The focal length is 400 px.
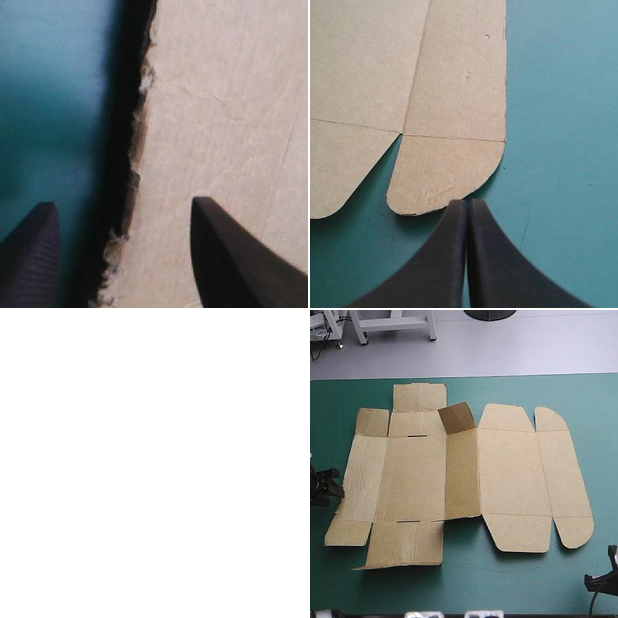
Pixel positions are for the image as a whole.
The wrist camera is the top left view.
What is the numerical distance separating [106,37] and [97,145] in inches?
1.61

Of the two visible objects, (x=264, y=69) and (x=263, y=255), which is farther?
(x=264, y=69)

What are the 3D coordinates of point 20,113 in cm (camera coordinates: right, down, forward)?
(-4.5, -1.4, 13.3)

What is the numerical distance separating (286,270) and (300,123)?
0.469ft

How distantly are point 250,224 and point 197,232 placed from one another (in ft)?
0.36

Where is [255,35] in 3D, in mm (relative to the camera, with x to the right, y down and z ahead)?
(43, -50, 171)

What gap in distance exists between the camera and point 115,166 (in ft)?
0.52

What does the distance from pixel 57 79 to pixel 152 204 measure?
64 millimetres

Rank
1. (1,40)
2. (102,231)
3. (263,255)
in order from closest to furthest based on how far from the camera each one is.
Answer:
1. (263,255)
2. (1,40)
3. (102,231)

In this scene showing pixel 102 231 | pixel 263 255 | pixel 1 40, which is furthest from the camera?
pixel 102 231

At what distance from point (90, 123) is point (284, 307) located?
0.319 ft

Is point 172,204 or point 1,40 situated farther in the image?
point 172,204

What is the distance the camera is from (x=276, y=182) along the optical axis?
215 millimetres

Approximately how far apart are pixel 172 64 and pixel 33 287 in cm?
9.3

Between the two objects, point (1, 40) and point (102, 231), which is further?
point (102, 231)

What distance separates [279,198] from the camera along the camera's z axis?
0.726ft

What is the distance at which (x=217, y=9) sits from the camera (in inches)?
6.09

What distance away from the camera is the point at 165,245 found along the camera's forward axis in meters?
0.17

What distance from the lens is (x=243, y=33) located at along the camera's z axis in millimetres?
167

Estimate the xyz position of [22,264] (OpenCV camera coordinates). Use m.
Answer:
(-0.027, 0.023, 0.083)

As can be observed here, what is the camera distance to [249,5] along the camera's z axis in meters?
0.16

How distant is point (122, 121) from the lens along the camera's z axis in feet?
0.51

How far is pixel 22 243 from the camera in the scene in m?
0.09
